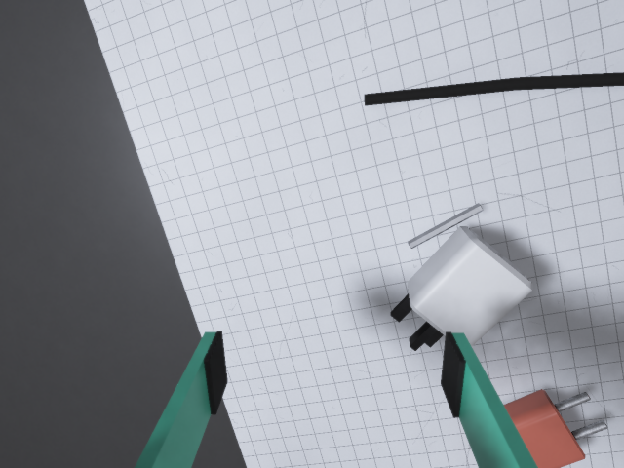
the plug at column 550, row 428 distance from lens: 21.0 cm
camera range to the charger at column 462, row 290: 18.5 cm
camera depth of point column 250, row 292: 24.5 cm
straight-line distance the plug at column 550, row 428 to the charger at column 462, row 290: 9.6 cm
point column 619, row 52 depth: 18.4 cm
